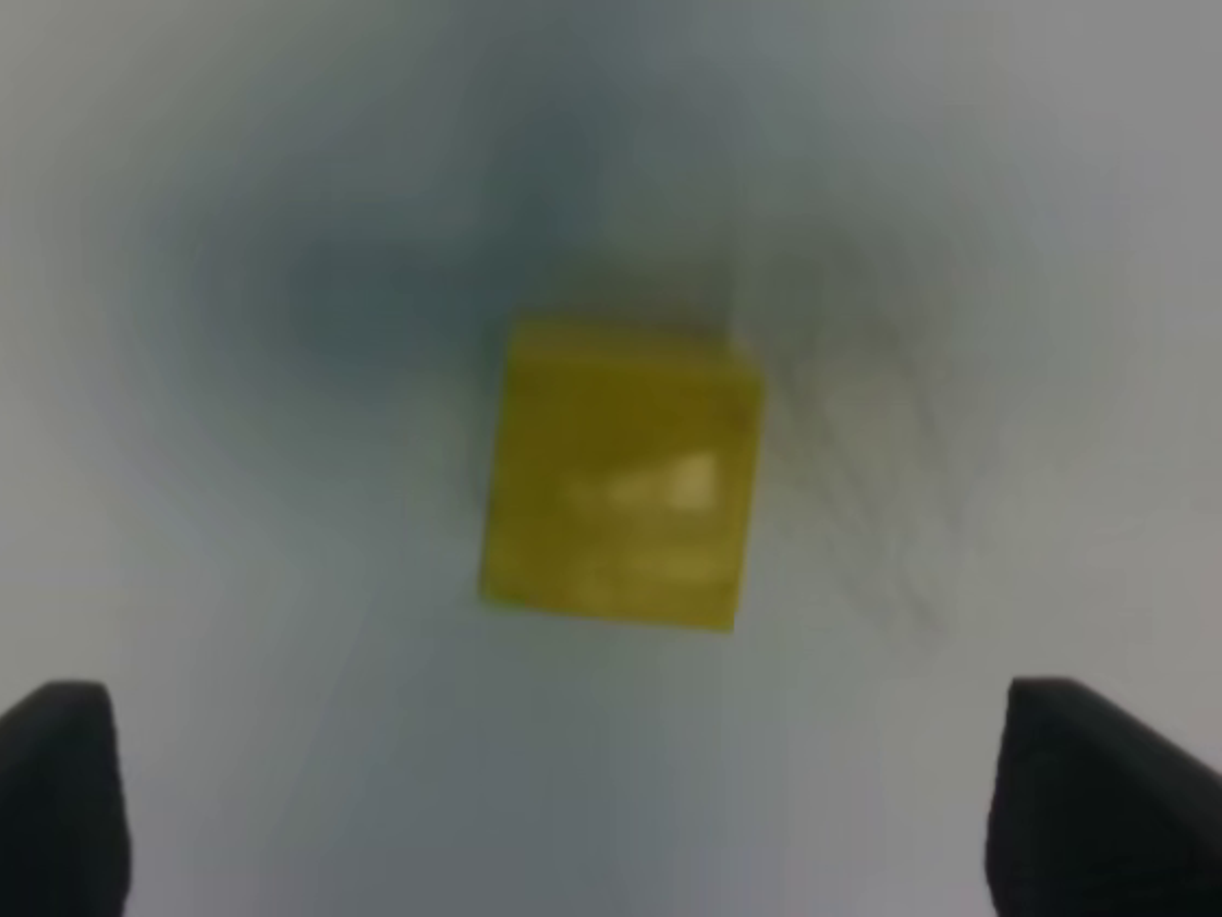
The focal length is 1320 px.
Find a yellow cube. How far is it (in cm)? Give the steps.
Position in the image: (628, 428)
Edge pixels: (494, 458), (749, 490)
Size in the image = sqrt((749 - 494)**2 + (490 - 458)**2) = 257 px
Actual size ~ 3.9 cm
Depth = focal length * actual size / size in the image = 1320 * 3.9 / 257 = 20.0 cm
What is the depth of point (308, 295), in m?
0.241
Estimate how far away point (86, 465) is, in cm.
24.7
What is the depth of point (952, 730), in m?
0.259
